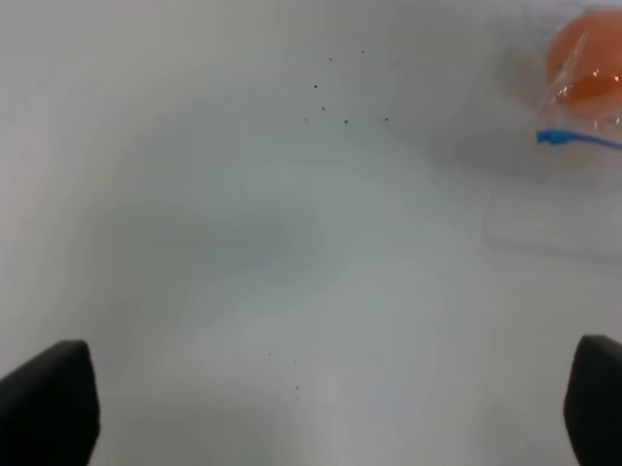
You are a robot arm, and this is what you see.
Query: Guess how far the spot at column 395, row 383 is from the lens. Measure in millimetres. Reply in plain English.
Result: The spot at column 395, row 383 is at a depth of 300 millimetres.
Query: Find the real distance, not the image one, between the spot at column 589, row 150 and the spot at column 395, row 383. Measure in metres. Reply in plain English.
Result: The segment joining the spot at column 589, row 150 and the spot at column 395, row 383 has a length of 0.202 metres.
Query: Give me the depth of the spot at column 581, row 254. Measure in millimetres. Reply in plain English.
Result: From the lens, the spot at column 581, row 254 is about 341 millimetres away.
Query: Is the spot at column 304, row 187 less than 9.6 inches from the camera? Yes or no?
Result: no
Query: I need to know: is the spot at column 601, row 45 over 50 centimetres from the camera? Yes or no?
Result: no
